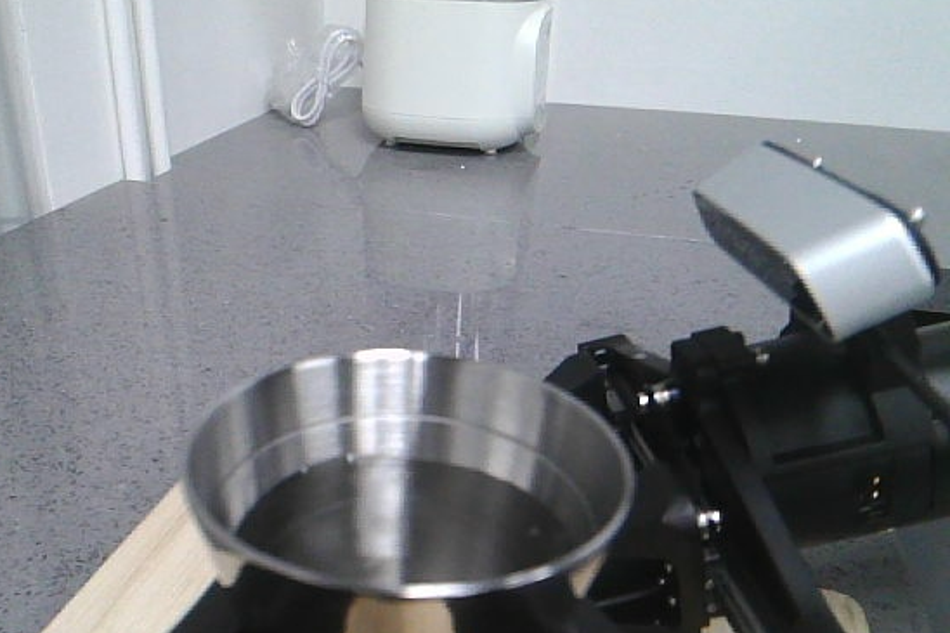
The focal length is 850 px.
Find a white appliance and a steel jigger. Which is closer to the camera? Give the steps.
White appliance: pixel (455, 66), depth ≈ 94.0 cm
Steel jigger: pixel (403, 509), depth ≈ 11.2 cm
Comparison: 11.2 < 94.0
Closer: steel jigger
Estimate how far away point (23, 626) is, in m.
0.318
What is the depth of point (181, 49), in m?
0.925
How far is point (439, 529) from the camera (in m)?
0.112
